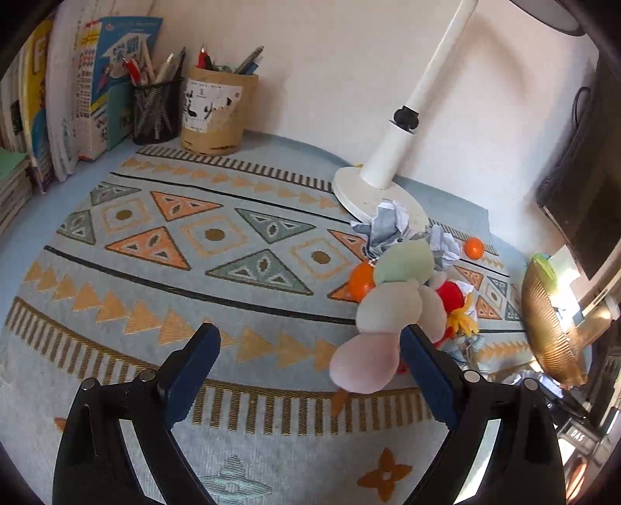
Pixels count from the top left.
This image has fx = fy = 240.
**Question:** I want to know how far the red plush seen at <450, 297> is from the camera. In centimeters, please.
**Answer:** 17.4

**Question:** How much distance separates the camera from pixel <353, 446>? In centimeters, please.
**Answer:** 11.7

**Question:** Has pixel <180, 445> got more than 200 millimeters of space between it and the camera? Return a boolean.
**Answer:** false

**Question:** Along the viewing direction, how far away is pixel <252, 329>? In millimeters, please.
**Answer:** 155

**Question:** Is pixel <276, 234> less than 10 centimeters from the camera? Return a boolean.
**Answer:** false

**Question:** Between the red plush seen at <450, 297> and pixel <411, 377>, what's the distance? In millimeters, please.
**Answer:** 74

